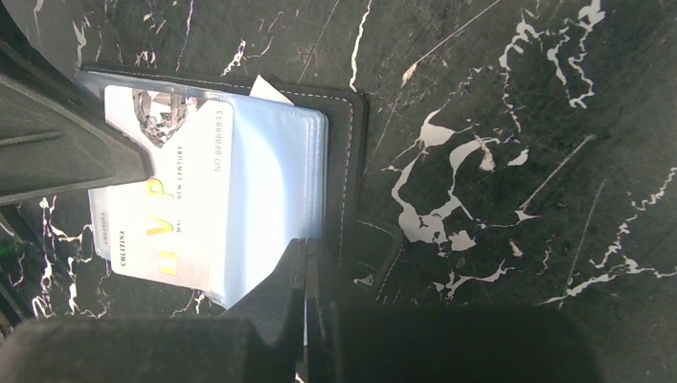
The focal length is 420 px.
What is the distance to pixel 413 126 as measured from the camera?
0.419 ft

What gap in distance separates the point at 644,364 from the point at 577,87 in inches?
2.98

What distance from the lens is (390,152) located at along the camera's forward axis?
0.440ft

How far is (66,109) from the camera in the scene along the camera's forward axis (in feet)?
0.502

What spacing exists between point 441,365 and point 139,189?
170 millimetres

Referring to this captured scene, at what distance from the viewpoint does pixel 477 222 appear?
0.126 meters

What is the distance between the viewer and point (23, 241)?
0.301m

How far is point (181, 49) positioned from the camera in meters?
0.167

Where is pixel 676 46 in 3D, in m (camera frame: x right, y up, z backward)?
(0.073, 0.031, -0.094)

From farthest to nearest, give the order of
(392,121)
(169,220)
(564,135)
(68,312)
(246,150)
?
(68,312) > (169,220) > (246,150) > (392,121) > (564,135)

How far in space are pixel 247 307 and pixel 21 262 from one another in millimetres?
352

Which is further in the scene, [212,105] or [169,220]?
[169,220]

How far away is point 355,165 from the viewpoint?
14.1 cm

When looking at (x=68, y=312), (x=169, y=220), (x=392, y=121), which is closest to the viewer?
(x=392, y=121)

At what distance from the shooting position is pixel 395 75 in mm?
126

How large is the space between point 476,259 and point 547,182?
0.031m

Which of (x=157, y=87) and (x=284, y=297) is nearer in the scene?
(x=284, y=297)

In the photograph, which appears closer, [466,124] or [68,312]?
[466,124]

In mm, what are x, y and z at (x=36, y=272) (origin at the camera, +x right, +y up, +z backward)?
(-244, -65, -317)

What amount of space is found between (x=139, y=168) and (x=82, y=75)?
0.058m

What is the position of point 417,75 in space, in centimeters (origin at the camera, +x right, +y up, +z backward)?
(2.3, 3.4, -12.3)

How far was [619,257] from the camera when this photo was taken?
0.362 ft
